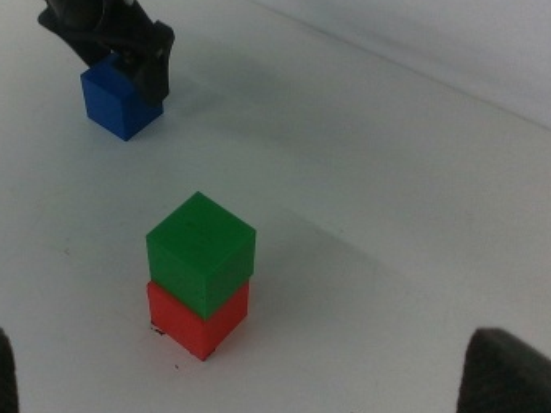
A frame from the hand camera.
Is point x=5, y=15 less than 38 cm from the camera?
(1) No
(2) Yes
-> 1
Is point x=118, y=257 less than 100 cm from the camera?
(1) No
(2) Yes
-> 2
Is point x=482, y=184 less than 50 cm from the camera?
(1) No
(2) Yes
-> 1
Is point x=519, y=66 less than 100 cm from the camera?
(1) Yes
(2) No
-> 1
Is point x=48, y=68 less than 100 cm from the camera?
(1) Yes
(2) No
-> 1
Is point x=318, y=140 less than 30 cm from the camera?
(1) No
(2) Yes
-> 1
